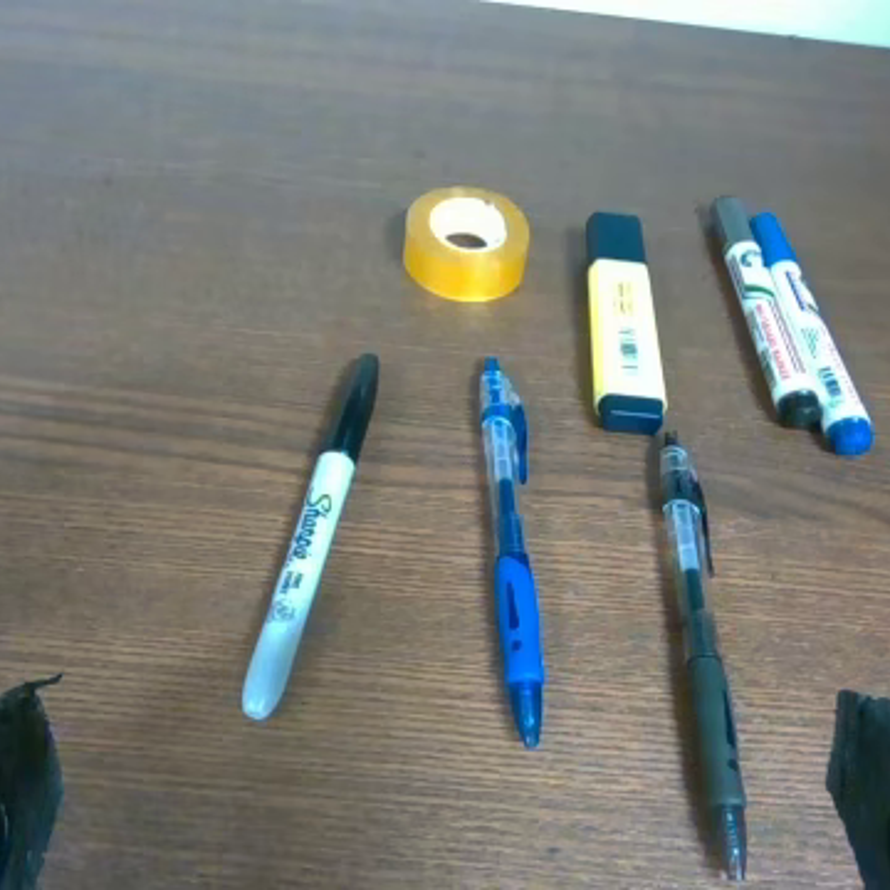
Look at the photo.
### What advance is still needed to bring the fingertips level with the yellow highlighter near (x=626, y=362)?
21.3 cm in the pointing direction.

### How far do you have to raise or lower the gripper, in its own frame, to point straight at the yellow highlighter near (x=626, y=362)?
Move the gripper 2.6 cm down.

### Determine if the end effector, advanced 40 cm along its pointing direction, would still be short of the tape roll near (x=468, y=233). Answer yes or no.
No.

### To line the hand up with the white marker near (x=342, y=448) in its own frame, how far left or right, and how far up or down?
Move 3.7 cm left and 4.0 cm down.

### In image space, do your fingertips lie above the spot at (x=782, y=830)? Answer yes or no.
Yes.

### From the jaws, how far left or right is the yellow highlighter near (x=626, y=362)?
That's 6.3 cm right.

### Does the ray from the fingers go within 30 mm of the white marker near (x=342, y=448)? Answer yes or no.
No.

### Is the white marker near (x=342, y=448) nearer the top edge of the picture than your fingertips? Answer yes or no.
Yes.

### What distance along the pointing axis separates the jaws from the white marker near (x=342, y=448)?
About 16.7 cm.

